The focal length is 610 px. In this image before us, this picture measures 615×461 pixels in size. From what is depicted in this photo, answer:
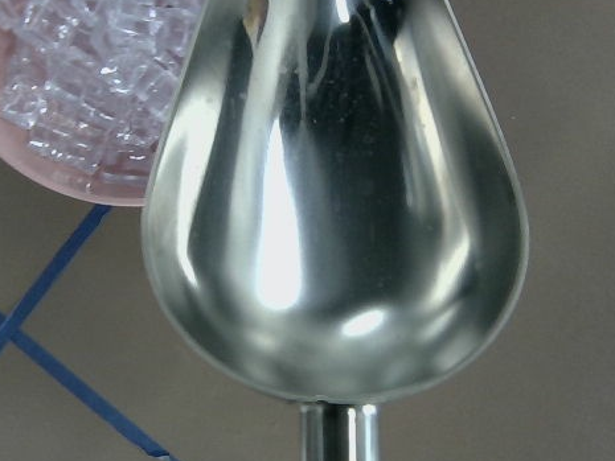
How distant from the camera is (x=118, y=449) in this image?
374 mm

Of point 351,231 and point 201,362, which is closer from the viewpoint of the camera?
point 351,231

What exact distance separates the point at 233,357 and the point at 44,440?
31.1cm

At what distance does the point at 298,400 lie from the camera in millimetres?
118

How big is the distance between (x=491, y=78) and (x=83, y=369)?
0.304m

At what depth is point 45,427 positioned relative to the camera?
0.376 m

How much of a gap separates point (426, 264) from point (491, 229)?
1.9cm

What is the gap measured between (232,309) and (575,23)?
33.1 centimetres

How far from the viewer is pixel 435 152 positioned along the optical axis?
0.418ft

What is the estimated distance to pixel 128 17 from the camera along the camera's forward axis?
307 millimetres

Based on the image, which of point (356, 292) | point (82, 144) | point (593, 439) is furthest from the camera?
point (593, 439)

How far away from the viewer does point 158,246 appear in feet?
0.416

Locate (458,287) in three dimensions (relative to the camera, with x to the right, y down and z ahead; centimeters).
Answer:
(3.1, 1.2, 12.7)

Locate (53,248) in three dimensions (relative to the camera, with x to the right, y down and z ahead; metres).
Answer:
(-0.158, 0.012, 0.377)

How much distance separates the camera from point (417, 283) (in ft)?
0.405

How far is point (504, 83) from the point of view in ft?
1.203

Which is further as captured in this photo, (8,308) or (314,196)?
(8,308)

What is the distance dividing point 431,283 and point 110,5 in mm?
255

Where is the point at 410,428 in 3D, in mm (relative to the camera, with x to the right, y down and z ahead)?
(61, 117, 368)

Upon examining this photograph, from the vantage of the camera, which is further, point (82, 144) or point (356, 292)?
point (82, 144)

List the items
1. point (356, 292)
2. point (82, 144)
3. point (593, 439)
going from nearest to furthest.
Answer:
point (356, 292), point (82, 144), point (593, 439)

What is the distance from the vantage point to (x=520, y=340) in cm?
36.7

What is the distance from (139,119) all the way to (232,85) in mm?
207
